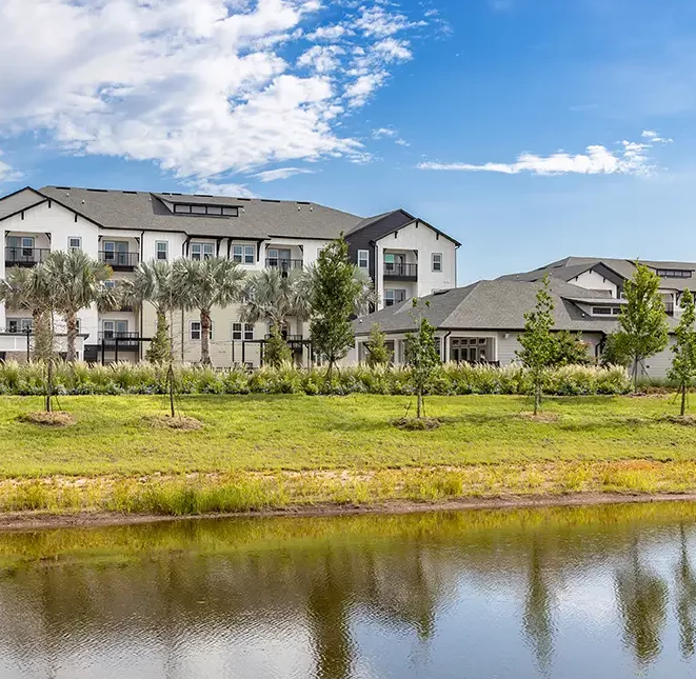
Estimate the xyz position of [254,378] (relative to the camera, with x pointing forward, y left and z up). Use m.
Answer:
(31.33, 3.20, -1.33)

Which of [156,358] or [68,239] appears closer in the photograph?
[156,358]

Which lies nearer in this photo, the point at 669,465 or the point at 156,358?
the point at 669,465

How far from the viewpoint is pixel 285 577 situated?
40.0 feet

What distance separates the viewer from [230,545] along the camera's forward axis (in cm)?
1426

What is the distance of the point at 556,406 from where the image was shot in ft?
98.0

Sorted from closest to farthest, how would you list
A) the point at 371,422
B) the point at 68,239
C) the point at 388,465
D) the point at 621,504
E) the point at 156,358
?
the point at 621,504, the point at 388,465, the point at 371,422, the point at 156,358, the point at 68,239

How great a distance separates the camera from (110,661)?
9056mm

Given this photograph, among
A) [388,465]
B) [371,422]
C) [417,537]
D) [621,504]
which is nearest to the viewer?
[417,537]

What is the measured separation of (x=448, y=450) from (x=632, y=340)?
1373cm

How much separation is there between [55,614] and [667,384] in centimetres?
3093

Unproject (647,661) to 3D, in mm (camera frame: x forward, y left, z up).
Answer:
(9195, -3006, -3239)

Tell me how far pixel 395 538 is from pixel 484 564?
2.04m

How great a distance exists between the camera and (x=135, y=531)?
50.3 feet

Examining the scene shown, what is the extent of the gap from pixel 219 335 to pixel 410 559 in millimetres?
53212

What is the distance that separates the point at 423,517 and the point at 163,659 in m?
8.06

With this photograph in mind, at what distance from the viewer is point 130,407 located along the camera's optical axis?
2639 cm

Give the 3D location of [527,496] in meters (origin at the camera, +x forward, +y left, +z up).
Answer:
(18.15, -3.55, -3.11)

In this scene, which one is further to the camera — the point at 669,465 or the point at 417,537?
the point at 669,465

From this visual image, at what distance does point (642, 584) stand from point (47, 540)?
901 cm

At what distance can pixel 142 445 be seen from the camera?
21822 mm

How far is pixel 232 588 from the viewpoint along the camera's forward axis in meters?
11.7
